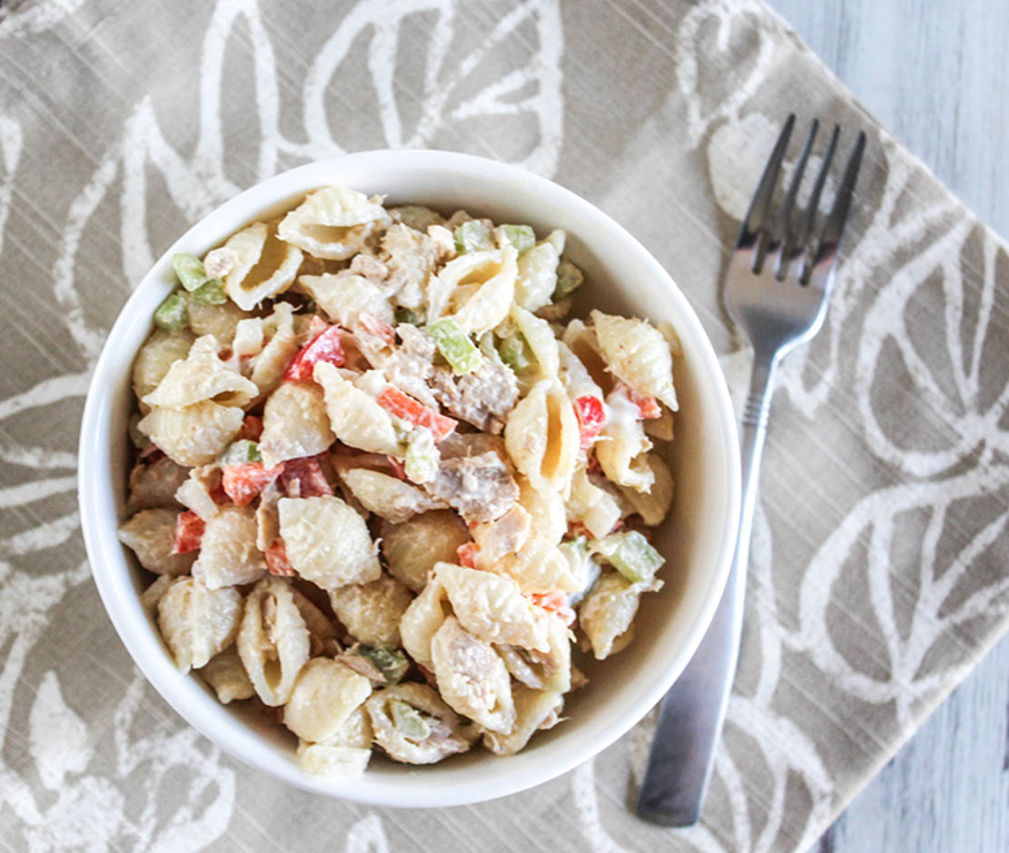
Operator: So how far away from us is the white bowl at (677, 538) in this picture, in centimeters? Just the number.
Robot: 37.1
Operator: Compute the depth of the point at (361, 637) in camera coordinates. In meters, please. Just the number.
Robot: 0.342
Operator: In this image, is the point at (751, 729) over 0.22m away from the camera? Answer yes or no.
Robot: yes
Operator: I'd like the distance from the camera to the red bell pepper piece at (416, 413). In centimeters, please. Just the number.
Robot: 33.1
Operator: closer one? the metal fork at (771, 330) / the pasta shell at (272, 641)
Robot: pasta shell
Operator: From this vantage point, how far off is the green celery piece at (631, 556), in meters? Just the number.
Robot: 0.359
